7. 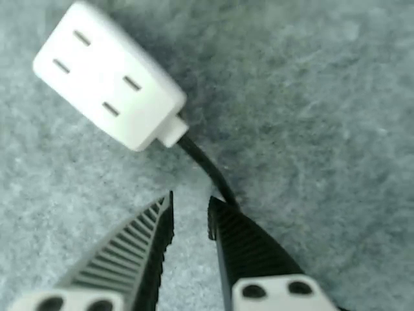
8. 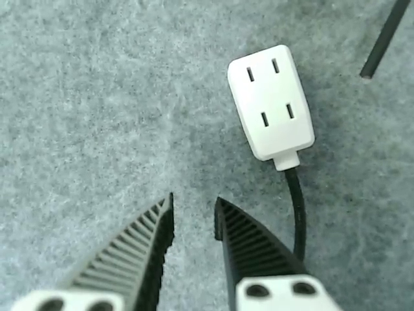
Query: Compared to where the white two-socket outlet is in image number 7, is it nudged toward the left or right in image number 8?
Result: Right
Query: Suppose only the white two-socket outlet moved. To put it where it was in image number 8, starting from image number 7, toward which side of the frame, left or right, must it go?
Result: Right
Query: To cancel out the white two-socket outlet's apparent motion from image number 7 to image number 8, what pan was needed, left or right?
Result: Right
